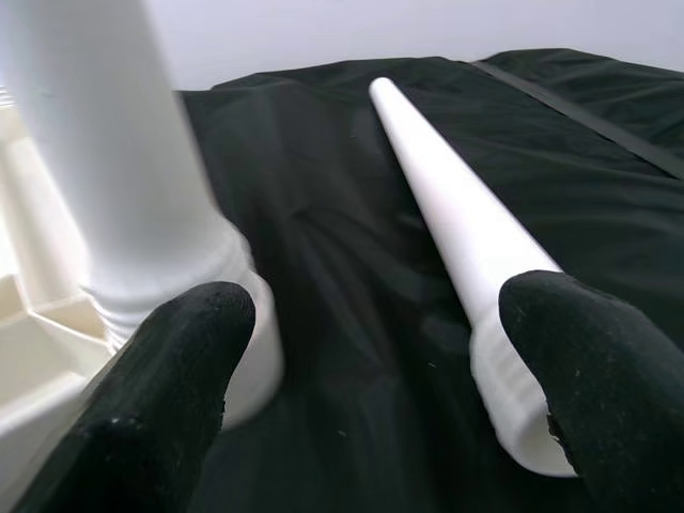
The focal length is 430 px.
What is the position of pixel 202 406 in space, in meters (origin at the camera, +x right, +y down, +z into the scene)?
(-0.024, 0.026, 0.073)

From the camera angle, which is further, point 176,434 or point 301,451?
point 301,451

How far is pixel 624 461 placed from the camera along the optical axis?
0.206 ft

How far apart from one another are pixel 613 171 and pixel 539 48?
231 mm

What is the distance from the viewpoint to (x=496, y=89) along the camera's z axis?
46.2 cm

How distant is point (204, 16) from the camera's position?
18.13 inches

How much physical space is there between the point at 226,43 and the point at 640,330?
50.6 centimetres

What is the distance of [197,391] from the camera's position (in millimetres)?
71

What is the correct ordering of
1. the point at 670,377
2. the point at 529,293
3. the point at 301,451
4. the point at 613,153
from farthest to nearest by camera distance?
the point at 613,153 > the point at 301,451 > the point at 529,293 > the point at 670,377

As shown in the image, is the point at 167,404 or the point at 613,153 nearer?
the point at 167,404

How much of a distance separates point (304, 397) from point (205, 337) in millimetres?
96

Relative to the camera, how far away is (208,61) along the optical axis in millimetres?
483

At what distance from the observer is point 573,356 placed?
0.073m

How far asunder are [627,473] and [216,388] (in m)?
0.067

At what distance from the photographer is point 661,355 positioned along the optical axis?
0.207 ft

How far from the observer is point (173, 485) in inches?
2.53

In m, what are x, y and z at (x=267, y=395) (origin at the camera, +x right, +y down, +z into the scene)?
(-0.028, 0.054, 0.162)

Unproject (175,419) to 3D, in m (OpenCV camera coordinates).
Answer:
(-0.025, 0.025, 0.064)

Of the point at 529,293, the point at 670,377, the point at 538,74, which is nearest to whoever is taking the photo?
the point at 670,377

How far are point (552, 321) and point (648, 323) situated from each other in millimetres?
15

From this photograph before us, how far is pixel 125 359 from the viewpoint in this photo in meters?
0.067

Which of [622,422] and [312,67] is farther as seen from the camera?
[312,67]

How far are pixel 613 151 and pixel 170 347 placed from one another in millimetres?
372
